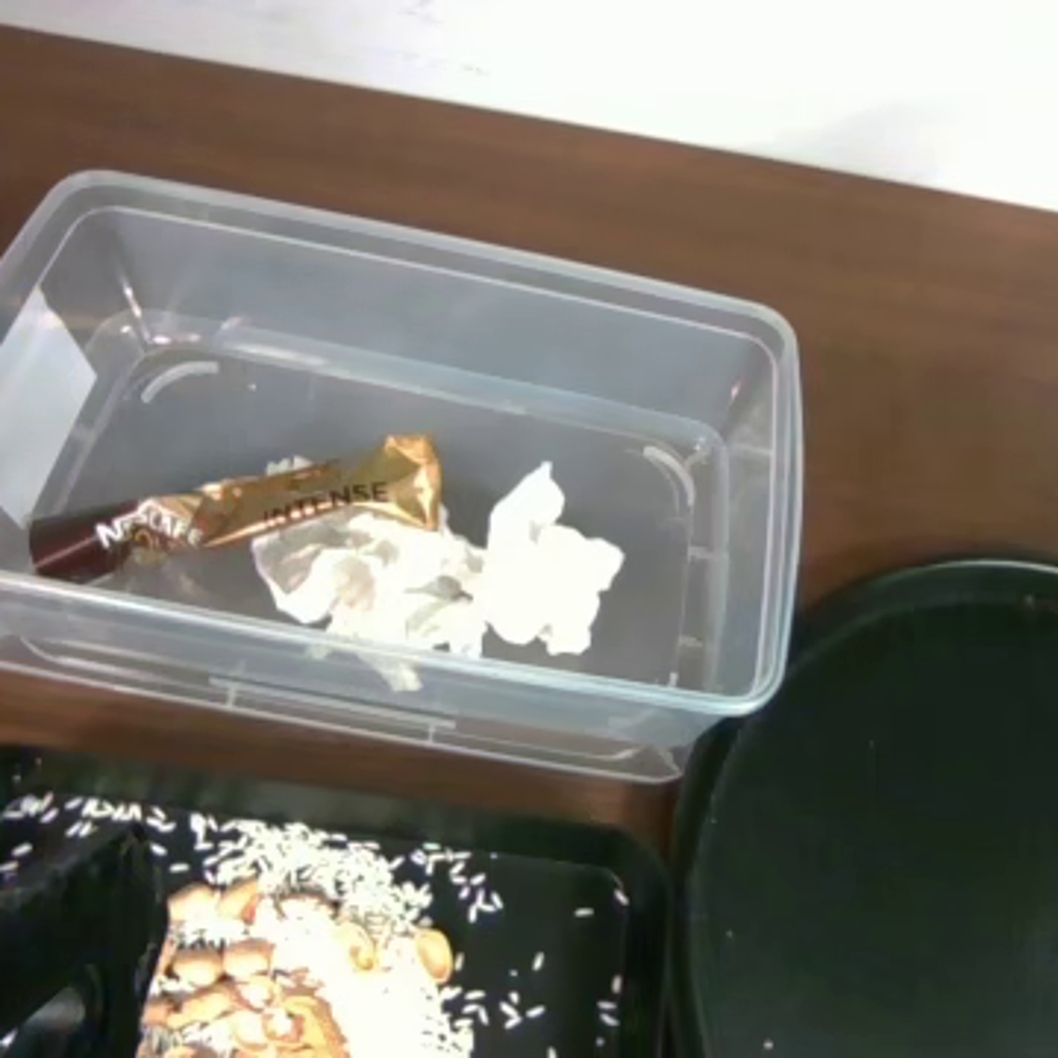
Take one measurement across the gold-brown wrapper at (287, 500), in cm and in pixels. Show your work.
Physical size ≈ 16.5 cm
Opposite edges: (29, 540), (439, 478)
Size in pixels = √((439 − 29)² + (540 − 478)²) = 415 px
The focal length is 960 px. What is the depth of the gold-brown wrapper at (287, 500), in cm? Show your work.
Distance = focal length × physical size / size in pixels = 960 × 16.5 / 415 = 38.2 cm
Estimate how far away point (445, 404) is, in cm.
48.7
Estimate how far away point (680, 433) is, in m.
0.494
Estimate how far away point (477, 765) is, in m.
0.408
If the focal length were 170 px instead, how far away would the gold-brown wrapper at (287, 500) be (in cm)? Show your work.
Distance = focal length × physical size / size in pixels = 170 × 16.5 / 415 = 6.8 cm
